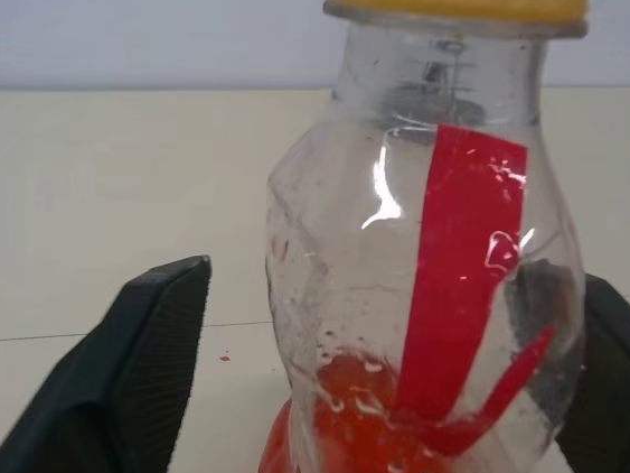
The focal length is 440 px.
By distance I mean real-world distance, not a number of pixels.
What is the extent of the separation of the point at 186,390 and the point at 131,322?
2.2 cm

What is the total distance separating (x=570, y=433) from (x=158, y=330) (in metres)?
0.073

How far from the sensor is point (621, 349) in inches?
2.62

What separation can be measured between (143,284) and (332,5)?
0.054 meters

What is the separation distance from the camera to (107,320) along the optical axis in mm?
68

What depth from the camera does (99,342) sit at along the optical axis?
64mm

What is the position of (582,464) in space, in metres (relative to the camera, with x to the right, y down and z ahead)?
(0.045, 0.039, 0.074)

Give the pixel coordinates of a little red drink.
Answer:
(376, 444)

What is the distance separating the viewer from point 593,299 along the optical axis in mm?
73

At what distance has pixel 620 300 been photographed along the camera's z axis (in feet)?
0.240

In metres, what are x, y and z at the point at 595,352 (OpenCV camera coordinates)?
(0.046, 0.019, 0.071)

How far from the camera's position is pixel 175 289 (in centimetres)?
7.7

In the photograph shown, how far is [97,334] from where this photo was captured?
0.214 feet

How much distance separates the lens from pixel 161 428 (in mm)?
71
